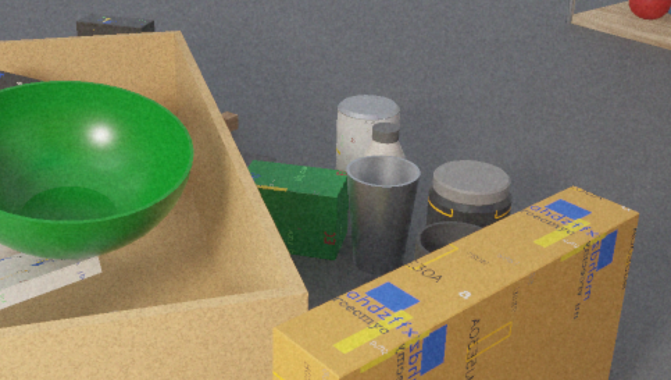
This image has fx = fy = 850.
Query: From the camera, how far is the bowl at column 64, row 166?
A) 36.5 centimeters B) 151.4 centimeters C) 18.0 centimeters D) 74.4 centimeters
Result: D) 74.4 centimeters
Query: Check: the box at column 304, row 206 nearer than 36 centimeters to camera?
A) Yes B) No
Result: B) No
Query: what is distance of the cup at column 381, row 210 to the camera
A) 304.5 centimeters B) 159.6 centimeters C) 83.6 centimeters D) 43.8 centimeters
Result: C) 83.6 centimeters
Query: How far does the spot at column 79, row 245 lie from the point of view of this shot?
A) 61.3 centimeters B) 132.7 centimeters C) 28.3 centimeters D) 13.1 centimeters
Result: A) 61.3 centimeters
